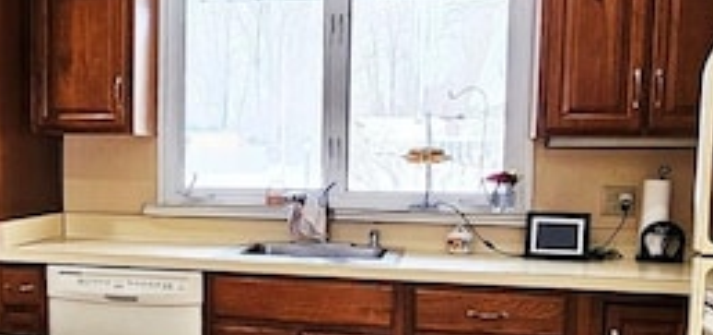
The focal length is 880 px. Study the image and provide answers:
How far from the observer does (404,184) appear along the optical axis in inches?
144

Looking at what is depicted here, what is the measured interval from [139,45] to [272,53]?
22.4 inches

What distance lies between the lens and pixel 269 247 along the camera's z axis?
11.4 feet

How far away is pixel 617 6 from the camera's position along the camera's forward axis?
3179mm

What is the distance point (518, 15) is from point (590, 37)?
0.45m

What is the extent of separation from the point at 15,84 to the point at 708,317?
255cm

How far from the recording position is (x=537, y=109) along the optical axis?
3.27m

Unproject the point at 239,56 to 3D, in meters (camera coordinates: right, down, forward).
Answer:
(-0.50, -0.47, 3.72)

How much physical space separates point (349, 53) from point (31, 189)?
1.42 meters

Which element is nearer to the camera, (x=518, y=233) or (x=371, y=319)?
(x=371, y=319)

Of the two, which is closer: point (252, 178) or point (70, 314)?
point (70, 314)

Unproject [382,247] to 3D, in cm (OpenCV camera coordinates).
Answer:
(9, 32, 356)

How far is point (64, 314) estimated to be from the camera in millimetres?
3103

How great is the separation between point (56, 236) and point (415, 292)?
1640 millimetres

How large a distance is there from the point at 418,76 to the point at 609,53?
2.43ft

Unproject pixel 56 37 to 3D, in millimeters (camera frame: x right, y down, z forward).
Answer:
(-1198, -526, 3389)

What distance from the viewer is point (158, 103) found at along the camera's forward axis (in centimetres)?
370

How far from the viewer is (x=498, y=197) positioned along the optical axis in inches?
141

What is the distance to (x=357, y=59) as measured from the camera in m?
3.67

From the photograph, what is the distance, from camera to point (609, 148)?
3451 mm
